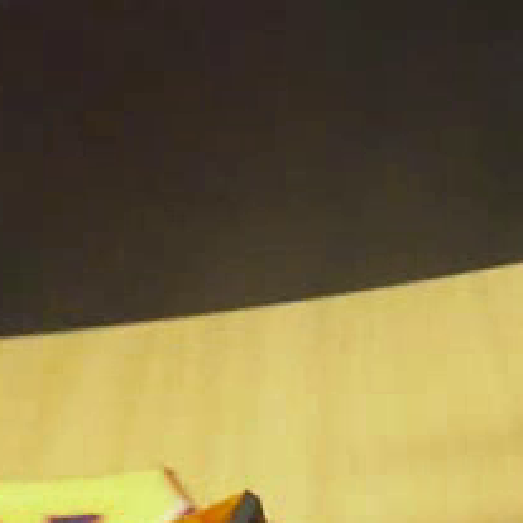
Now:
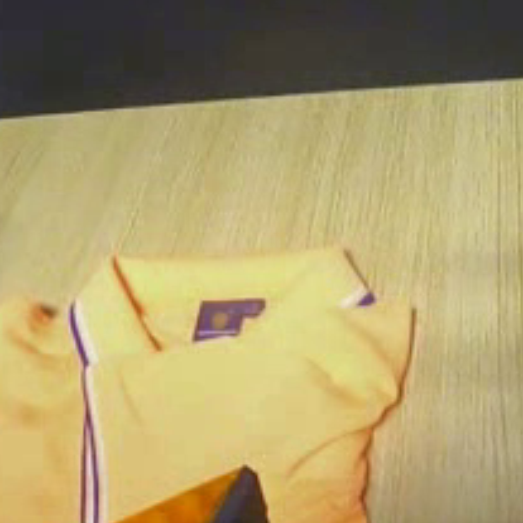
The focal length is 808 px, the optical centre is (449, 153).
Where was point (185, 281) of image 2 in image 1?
[32, 500]
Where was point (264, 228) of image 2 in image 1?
[96, 452]
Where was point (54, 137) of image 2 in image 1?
out of view
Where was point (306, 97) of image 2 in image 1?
[130, 321]
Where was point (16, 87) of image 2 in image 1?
out of view
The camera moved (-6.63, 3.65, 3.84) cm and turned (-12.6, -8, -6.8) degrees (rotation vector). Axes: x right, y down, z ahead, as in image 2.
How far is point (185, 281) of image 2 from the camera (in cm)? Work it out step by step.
In image 1: (32, 500)
Lens distortion: too large to triangulate
Estimated depth ~ 45.1 cm
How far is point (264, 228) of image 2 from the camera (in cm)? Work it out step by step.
In image 1: (96, 452)
Lens distortion: too large to triangulate
Estimated depth ~ 48.8 cm
